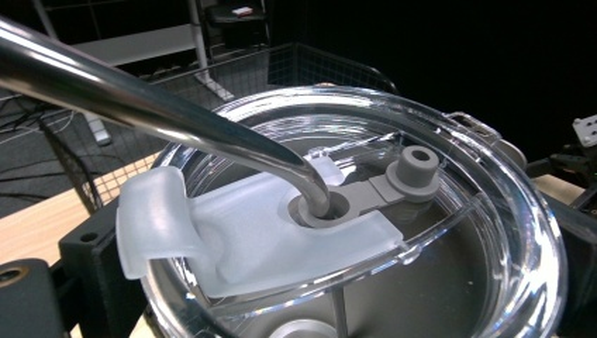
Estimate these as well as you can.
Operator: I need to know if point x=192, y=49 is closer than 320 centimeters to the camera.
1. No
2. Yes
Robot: 2. Yes
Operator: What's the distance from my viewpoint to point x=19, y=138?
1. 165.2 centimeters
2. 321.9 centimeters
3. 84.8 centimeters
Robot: 1. 165.2 centimeters
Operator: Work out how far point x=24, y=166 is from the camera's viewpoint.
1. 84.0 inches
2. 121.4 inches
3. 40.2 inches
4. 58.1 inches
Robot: 4. 58.1 inches
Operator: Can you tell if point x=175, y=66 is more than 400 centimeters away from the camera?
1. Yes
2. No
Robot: 2. No
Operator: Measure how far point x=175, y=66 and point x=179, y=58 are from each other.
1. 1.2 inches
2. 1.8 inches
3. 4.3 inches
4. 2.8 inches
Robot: 4. 2.8 inches
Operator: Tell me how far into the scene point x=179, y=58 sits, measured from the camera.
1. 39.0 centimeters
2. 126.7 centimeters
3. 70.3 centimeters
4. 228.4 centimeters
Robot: 4. 228.4 centimeters
